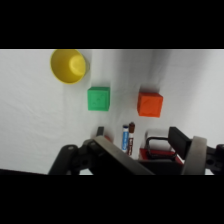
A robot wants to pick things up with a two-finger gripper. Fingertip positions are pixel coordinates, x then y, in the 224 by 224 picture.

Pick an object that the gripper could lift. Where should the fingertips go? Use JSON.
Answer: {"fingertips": [[86, 97], [113, 98]]}

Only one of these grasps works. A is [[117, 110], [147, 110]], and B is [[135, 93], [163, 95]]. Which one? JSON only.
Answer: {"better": "B", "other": "finger_hits_object"}

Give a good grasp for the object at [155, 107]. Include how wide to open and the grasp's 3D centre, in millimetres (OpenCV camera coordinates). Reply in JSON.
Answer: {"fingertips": [[135, 112], [162, 95]], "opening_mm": 88, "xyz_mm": [103, -26, 343]}

